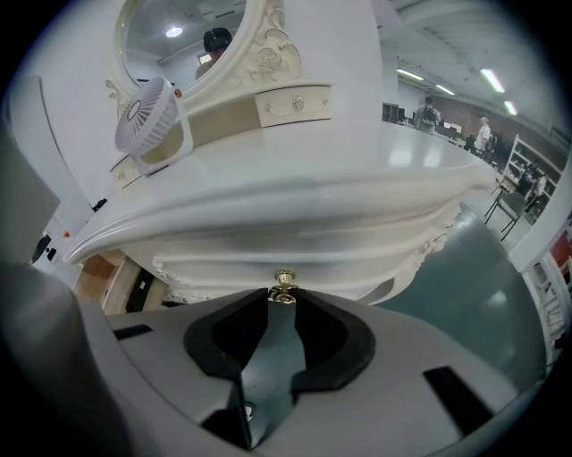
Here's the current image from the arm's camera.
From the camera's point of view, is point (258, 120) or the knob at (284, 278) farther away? point (258, 120)
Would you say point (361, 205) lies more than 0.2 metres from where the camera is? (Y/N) N
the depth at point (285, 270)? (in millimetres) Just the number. 115
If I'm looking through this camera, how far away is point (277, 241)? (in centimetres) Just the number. 9.8
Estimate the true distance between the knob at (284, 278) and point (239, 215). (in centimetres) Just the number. 7.4
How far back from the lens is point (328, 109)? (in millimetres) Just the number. 243
